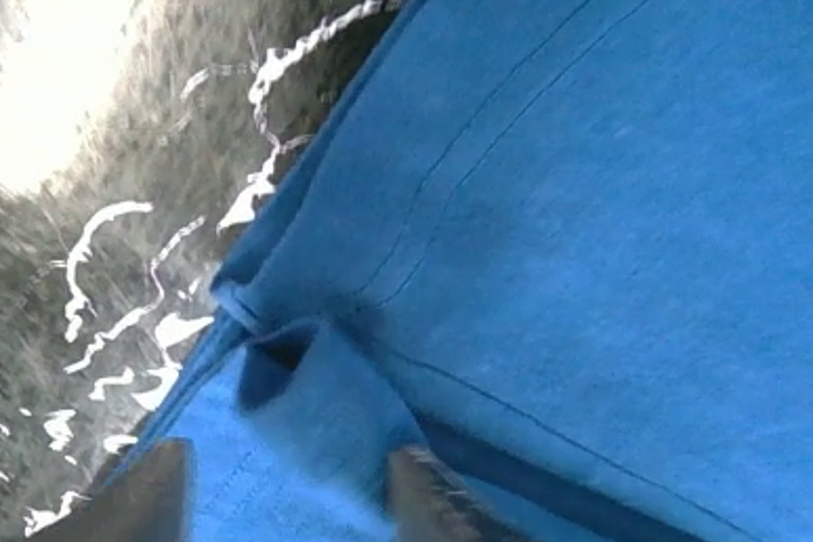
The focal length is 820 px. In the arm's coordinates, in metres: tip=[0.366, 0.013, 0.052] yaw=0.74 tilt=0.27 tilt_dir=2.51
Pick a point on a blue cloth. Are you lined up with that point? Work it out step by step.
Blue cloth: at (616, 240)
Where the gripper would land: (288, 464)
Gap right in the image ≈ 0.060 m
Gap up in the image ≈ 0.032 m
Image right, in the arm's axes = (cos(yaw), sin(yaw)) = (cos(0.74), sin(0.74)) = (0.738, 0.674)
Image up, in the arm's axes = (-sin(yaw), cos(yaw)) = (-0.674, 0.738)
Move = gap right × image right + gap up × image up = 0.060 × (0.738, 0.674) + 0.032 × (-0.674, 0.738) = (0.023, 0.064) m
Goal = tip + move = (0.366, 0.013) + (0.023, 0.064) = (0.389, 0.077) m
Length of the move = √(0.023² + 0.064²) = 0.068 m
Lined up (within 0.02 m)? 0.068 ≥ 0.02, so no
